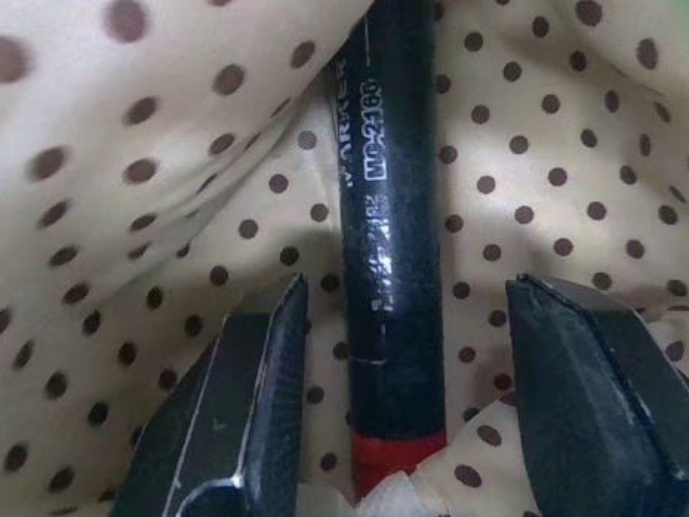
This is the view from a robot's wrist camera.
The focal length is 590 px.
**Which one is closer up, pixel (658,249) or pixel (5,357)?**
pixel (5,357)

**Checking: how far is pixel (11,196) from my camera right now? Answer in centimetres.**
6.5

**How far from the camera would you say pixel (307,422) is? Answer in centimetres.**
10.2

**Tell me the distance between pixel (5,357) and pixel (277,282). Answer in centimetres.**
3.8

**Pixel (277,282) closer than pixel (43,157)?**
No

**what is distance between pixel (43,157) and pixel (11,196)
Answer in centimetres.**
0.6

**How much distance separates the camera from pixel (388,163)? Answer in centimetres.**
10.1

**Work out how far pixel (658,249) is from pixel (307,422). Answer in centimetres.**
7.1

